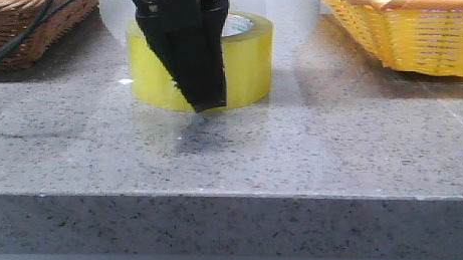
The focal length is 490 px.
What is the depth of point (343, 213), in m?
0.25
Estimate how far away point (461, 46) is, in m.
0.35
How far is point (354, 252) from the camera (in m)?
0.26
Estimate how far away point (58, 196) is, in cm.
25.2
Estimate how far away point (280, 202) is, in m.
0.25
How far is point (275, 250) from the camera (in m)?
0.26
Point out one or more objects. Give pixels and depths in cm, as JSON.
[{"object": "yellow woven plastic basket", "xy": [461, 37], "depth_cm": 34.1}]
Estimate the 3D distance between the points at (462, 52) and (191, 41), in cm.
19.5
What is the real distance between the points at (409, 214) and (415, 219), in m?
0.004
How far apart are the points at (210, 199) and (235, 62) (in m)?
0.12
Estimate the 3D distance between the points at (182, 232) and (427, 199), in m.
0.13
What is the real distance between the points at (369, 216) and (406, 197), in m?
0.02
